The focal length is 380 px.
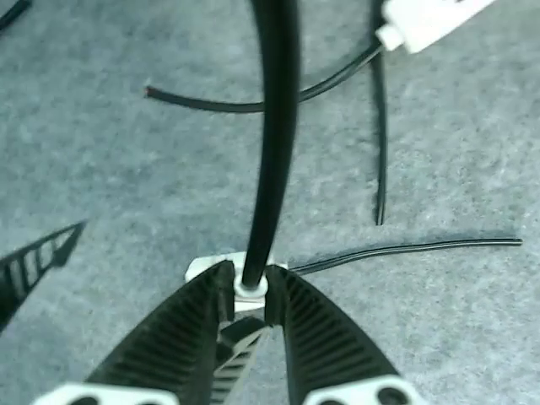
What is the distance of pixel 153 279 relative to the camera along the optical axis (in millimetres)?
234

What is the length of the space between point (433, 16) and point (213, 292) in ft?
0.513

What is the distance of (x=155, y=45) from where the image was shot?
202 mm

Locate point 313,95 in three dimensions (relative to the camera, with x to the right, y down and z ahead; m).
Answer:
(0.017, -0.057, 0.202)

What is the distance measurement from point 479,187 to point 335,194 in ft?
0.256

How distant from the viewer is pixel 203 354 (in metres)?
0.092

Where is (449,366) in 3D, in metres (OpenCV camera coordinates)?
(0.104, 0.100, 0.235)

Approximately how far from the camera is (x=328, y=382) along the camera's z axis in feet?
0.269

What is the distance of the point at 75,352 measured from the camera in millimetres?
250

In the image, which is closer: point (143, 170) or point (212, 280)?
point (212, 280)

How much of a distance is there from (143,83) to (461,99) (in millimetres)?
168

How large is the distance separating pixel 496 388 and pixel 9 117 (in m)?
0.332

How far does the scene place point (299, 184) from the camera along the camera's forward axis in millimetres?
214

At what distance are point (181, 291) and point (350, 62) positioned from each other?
5.79 inches

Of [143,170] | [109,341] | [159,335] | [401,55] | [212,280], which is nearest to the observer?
[159,335]

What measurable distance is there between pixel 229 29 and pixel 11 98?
5.07 inches

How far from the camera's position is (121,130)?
0.213 meters

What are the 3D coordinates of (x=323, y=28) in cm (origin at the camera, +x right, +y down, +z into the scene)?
(2.2, -8.9, 19.5)

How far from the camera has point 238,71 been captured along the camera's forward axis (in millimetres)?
202

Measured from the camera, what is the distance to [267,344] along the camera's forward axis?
0.240 metres

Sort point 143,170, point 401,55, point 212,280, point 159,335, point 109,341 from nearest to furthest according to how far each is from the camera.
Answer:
point 159,335 < point 212,280 < point 401,55 < point 143,170 < point 109,341

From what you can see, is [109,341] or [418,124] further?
[109,341]
